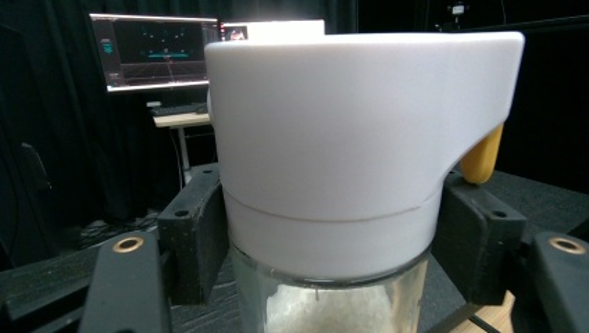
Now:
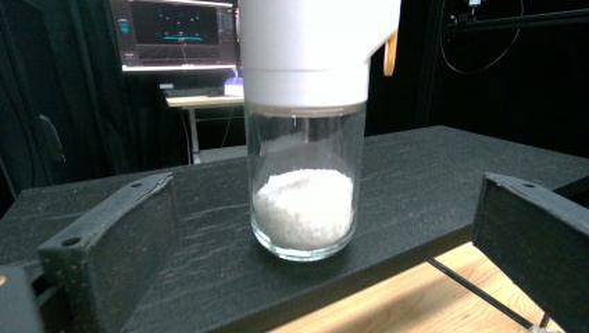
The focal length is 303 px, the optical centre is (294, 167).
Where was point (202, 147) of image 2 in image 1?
[192, 164]
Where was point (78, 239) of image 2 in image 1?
on the gripper
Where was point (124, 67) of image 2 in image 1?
[109, 87]
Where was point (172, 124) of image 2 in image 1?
[162, 141]
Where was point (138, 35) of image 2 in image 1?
[122, 55]
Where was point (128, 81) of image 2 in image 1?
[114, 100]
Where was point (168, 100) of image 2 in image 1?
[156, 120]
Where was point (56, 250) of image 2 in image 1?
on the gripper
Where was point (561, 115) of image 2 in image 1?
[549, 121]
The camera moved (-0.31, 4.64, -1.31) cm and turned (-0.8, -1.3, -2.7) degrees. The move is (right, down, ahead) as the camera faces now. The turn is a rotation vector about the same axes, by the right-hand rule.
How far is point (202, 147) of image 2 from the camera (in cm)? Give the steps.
In image 1: (192, 164)
Lens distortion: small
Corrected for the turn = (192, 164) rotated by (0.8, 1.3, 2.7) degrees = (200, 155)
Shift in y = 155 − 147 = 8 px, too small to triangulate
Estimated depth ≈ 189.4 cm
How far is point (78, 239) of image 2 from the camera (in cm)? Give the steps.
In image 1: it moves with the camera, so can't triangulate
Estimated depth ≈ 5.8 cm
